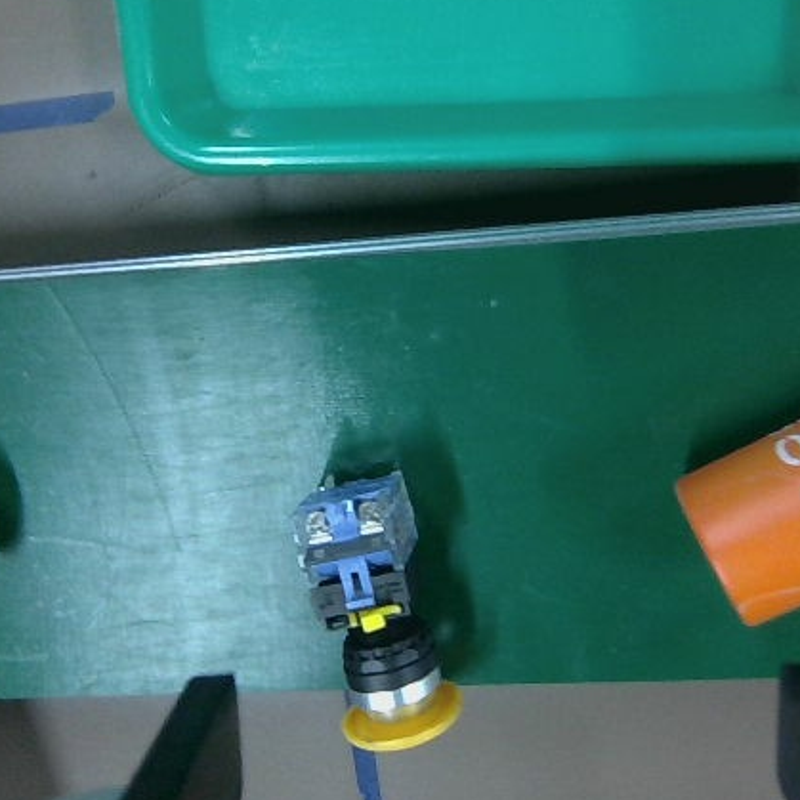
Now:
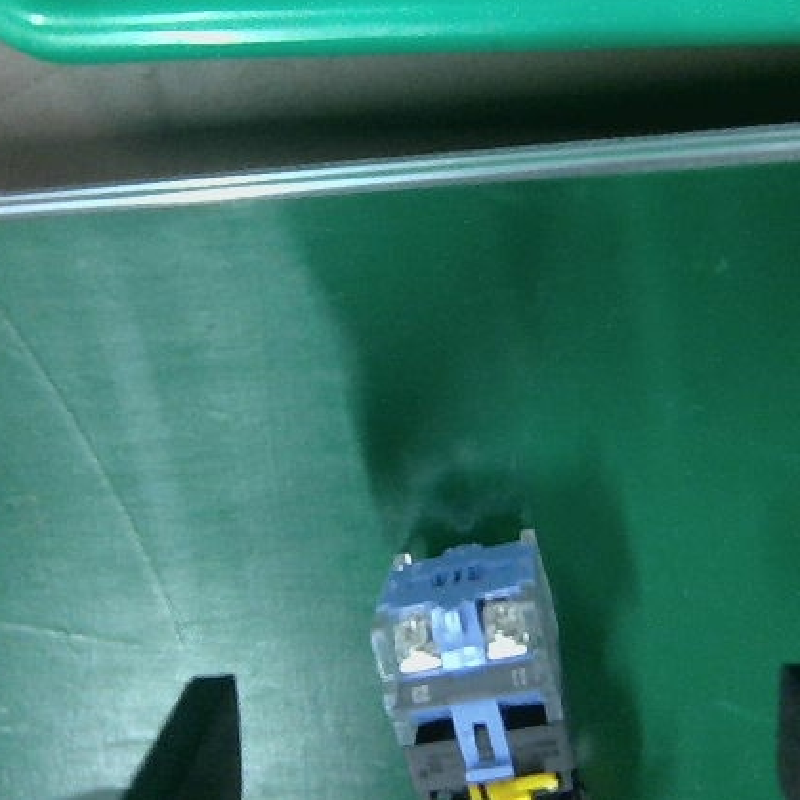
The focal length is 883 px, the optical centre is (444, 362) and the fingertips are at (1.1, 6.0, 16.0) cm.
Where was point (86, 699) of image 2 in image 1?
[115, 592]
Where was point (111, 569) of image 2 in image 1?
[135, 500]
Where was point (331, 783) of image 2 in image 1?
[275, 648]
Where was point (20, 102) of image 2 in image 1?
[171, 197]
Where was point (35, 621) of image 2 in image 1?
[83, 537]
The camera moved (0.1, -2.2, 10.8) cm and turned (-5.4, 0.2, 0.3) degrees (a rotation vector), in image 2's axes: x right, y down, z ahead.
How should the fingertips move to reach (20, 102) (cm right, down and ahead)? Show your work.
Same point in image 1: (171, 197)
Lens distortion: small
Without the rotation = (171, 197) rotated by (5.4, -0.2, -0.3) degrees = (160, 110)
Parallax in x = 160 - 20 = 140 px
Pixels from centre = 160 - 444 = -284 px
Depth = (focal length * move right - pixels from centre * move ahead) / parallax = (883 * 0.1 - (-284) * 10.8) / 140 = (88.3 - (-3067.2)) / 140 = 3155.5 / 140 = 22.5 cm
Right of the camera = (x - centre x) * depth / focal length = (20 - 444) * 22.5 / 883 = -10.8 cm
Down from the camera = (y - centre y) * depth / focal length = (102 - 362) * 22.5 / 883 = -6.6 cm
Offset = (right, down, depth) - fingertips = (-10.8, -6.6, 22.5) - (1.1, 6.0, 16.0) = (-11.9, -12.6, 6.5) cm
Between the fingers? no
